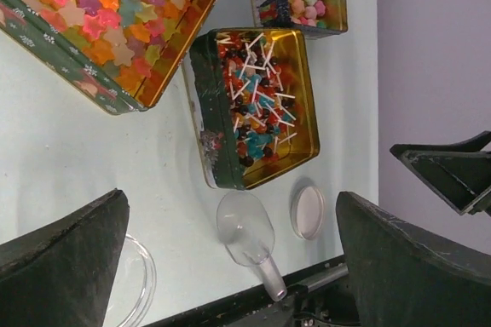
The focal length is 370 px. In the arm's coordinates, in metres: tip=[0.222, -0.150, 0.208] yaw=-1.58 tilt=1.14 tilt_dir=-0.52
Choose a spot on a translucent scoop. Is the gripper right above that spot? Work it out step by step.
Translucent scoop: pixel (245, 227)
Where the gripper would land: (42, 183)
Offset right in the picture ≈ 0.243 m
Offset up in the picture ≈ -0.064 m
Picture right, in the arm's axes = (cos(yaw), sin(yaw)) = (cos(-1.58), sin(-1.58)) = (-0.009, -1.000)
Picture up, in the arm's axes = (-sin(yaw), cos(yaw)) = (1.000, -0.009)
Move = offset right * picture right + offset up * picture up = 0.243 * (-0.009, -1.000) + (-0.064) * (1.000, -0.009) = (-0.066, -0.242) m
Goal = tip + move = (0.222, -0.150) + (-0.066, -0.242) = (0.156, -0.392) m
Length of the move = sqrt((-0.066)^2 + (-0.242)^2) = 0.251 m
Lined up (within 0.02 m)? 0.251 >= 0.02, so no
